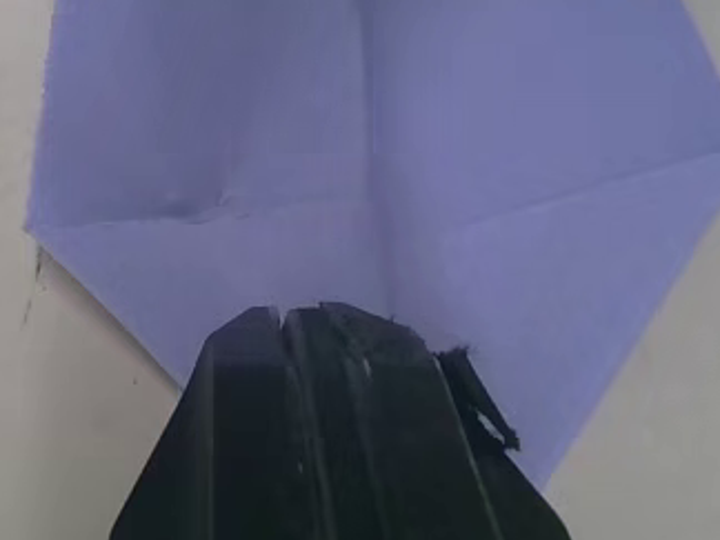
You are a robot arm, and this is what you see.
Q: I need to know which is nearer the camera, point column 561, row 496 or point column 343, row 383.
A: point column 343, row 383
Q: what depth is point column 452, row 107 at
A: about 11.7 cm
Q: does point column 716, row 250 exceed 5.3 cm in distance from the camera
Yes or no?
A: yes
Q: In this picture, how far from the camera is point column 7, row 534?
A: about 9.8 cm
Q: Give me the range from the camera to point column 81, row 310.
A: about 10.9 cm
Q: What's the depth to point column 550, row 476?
A: about 9.6 cm
